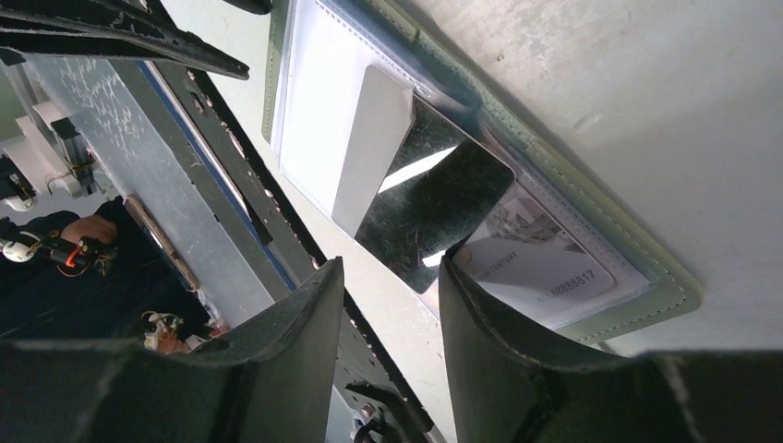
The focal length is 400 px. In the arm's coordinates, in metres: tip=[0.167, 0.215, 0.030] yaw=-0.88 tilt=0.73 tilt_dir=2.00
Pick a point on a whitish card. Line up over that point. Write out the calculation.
Whitish card: at (545, 268)
Going straight down, the gripper lands at: (411, 248)
Gap right in the picture ≈ 0.049 m
Gap up in the picture ≈ 0.023 m (measured parallel to the ground, though from here the point appears below the landing spot)
Picture right, in the arm's axes = (cos(yaw), sin(yaw)) = (cos(-0.88), sin(-0.88)) = (0.637, -0.771)
Picture up, in the arm's axes = (-sin(yaw), cos(yaw)) = (0.771, 0.637)
Move = gap right * picture right + gap up * picture up = 0.049 * (0.637, -0.771) + 0.023 * (0.771, 0.637) = (0.049, -0.023) m
New position = tip + move = (0.167, 0.215) + (0.049, -0.023) = (0.216, 0.192) m
Length of the move = sqrt(0.049^2 + (-0.023)^2) = 0.054 m
Lined up before the move (within 0.02 m)? 0.054 >= 0.02, so no
